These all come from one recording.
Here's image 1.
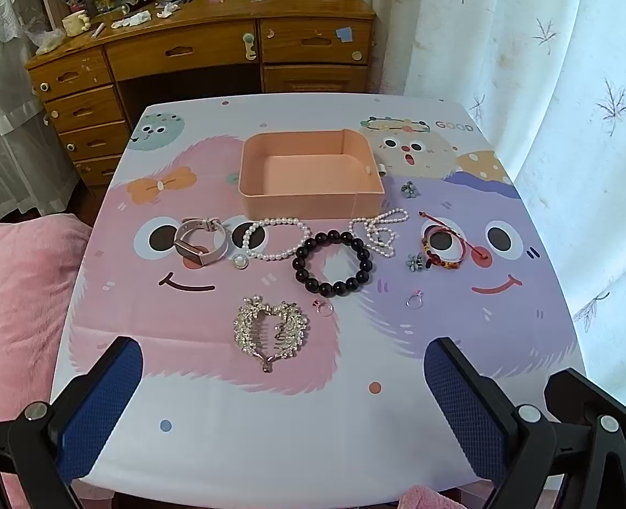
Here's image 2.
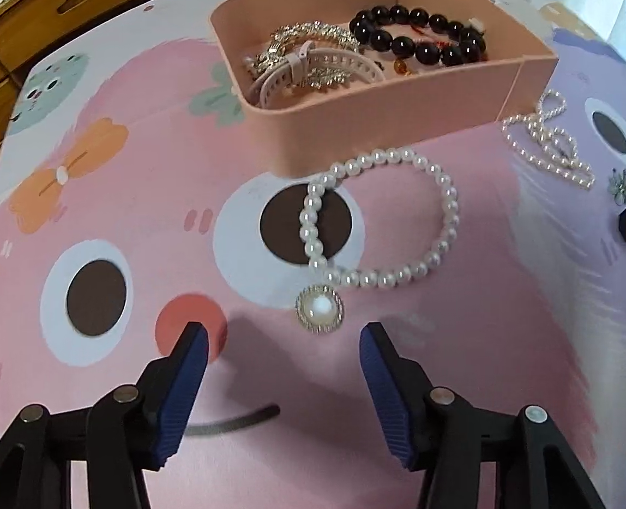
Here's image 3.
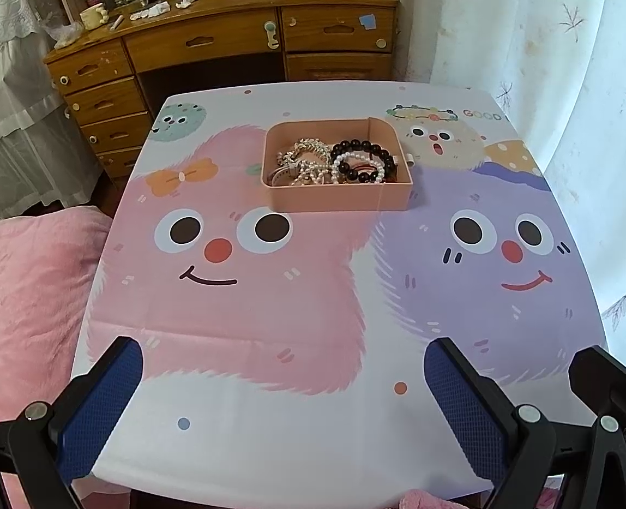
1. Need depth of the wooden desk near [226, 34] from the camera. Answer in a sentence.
The estimated depth of the wooden desk near [226, 34] from the camera is 80.8 cm.
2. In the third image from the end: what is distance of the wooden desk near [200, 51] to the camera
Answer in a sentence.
The scene depth at the wooden desk near [200, 51] is 83.3 cm.
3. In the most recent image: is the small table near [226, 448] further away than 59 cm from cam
No
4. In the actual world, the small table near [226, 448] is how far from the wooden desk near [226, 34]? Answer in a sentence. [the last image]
The distance of the small table near [226, 448] from the wooden desk near [226, 34] is about 100.0 cm.
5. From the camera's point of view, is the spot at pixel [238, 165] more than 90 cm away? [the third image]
No
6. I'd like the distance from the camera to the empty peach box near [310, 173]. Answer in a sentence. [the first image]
The distance from the camera to the empty peach box near [310, 173] is 47.5 cm.
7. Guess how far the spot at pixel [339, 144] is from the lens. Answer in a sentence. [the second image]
From where the picture was taken, the spot at pixel [339, 144] is about 14.5 cm away.
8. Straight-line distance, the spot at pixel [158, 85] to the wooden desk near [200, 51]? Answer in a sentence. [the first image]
Measured in 3D, the distance from the spot at pixel [158, 85] to the wooden desk near [200, 51] is 37.1 cm.
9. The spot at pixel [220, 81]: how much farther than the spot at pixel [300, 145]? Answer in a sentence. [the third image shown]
The offset in depth of the spot at pixel [220, 81] relative to the spot at pixel [300, 145] is 59.0 cm.
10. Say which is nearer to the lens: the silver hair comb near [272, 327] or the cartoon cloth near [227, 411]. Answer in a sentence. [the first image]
Looking at the silver hair comb near [272, 327] and the cartoon cloth near [227, 411], what sits nearer the lens is the cartoon cloth.
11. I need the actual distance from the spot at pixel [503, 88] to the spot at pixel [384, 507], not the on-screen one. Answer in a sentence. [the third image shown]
Measured in 3D, the distance from the spot at pixel [503, 88] to the spot at pixel [384, 507] is 68.6 cm.
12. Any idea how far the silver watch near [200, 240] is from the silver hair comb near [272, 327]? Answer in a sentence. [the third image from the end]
The real-world distance between the silver watch near [200, 240] and the silver hair comb near [272, 327] is approximately 14.8 cm.
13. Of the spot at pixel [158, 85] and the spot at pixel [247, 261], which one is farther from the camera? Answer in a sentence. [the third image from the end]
Out of the spot at pixel [247, 261] and the spot at pixel [158, 85], the one further from the camera is the spot at pixel [158, 85].
